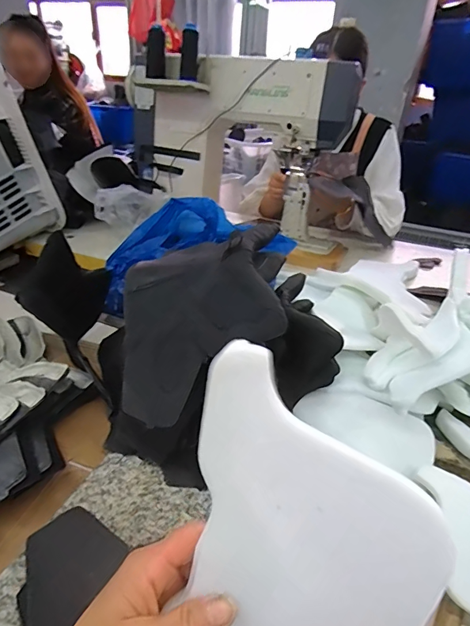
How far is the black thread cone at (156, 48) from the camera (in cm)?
95.0
